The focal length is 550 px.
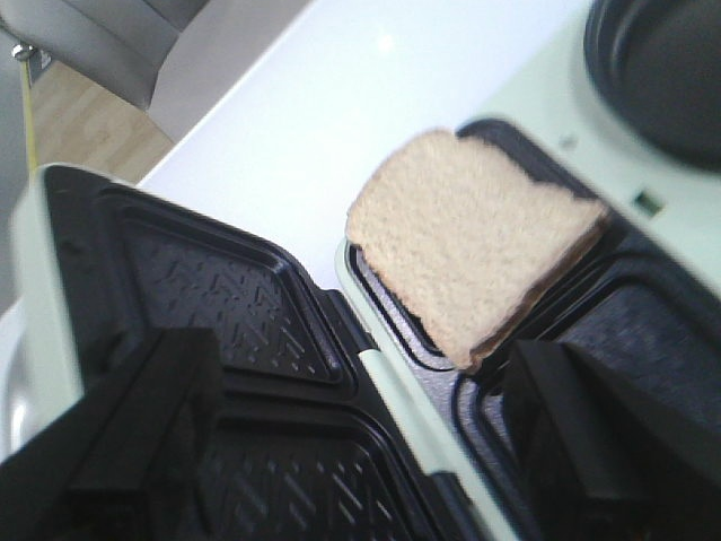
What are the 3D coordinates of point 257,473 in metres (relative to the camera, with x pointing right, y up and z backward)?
(-0.037, -0.073, -0.204)

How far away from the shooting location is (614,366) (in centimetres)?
26.6

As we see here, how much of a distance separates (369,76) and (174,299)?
0.352 meters

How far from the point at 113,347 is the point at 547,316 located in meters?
0.206

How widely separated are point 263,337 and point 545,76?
230 millimetres

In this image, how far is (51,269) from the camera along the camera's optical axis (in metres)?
0.195

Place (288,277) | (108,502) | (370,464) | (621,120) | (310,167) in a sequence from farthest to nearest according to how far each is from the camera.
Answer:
(310,167)
(288,277)
(621,120)
(370,464)
(108,502)

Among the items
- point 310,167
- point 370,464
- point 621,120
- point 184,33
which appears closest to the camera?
point 370,464

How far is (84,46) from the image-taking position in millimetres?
1183

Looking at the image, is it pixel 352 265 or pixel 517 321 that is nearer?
pixel 517 321

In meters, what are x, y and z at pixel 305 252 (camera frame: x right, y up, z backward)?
(-0.047, 0.016, -0.474)

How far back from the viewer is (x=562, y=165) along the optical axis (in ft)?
1.023

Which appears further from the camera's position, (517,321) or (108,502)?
(517,321)

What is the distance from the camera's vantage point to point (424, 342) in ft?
1.035

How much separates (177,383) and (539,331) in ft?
0.764

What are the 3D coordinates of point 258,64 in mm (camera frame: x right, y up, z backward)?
(-115, 232, -617)

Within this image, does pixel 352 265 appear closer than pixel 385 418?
No

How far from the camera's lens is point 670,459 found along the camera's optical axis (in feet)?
0.233

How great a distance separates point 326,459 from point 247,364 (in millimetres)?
52

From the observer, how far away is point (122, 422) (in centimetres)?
8.0

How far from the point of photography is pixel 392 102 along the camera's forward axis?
48.6cm

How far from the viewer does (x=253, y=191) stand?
542mm

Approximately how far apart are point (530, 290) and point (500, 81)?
0.218 meters
